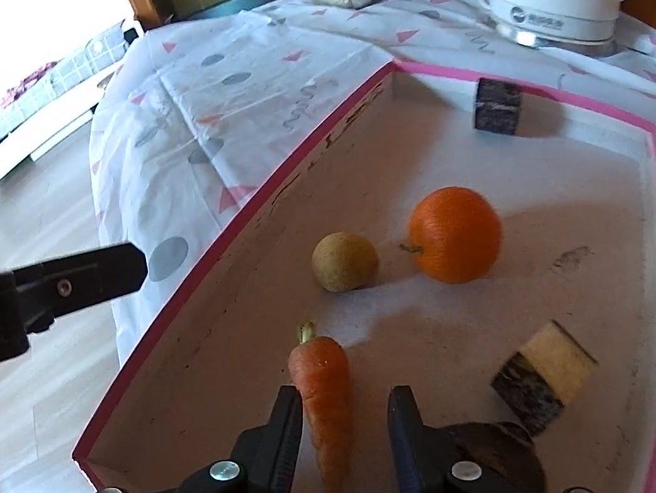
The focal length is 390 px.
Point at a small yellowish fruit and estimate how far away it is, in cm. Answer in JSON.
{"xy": [344, 261], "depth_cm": 15.3}
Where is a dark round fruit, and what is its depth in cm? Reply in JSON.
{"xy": [503, 446], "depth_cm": 10.1}
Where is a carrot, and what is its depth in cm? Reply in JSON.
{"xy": [327, 394], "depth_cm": 12.8}
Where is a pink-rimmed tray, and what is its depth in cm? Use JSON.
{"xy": [257, 202], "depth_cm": 17.6}
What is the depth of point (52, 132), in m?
1.653
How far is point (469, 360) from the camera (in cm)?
14.3
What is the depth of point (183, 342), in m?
0.158
